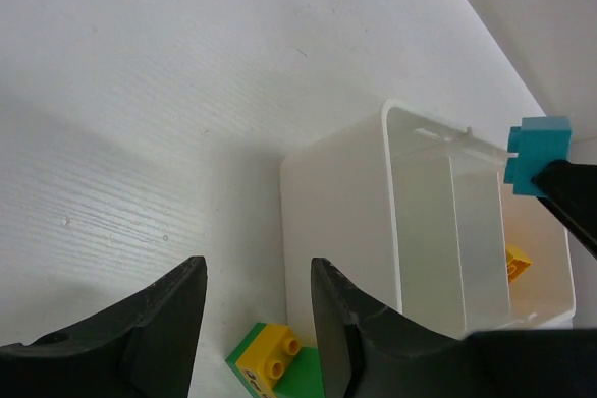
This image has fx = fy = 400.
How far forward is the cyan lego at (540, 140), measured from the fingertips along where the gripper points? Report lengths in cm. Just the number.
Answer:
5.8
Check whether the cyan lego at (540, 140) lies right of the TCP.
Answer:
yes
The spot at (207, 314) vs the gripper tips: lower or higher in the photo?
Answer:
lower
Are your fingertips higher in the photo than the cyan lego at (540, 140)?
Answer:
no
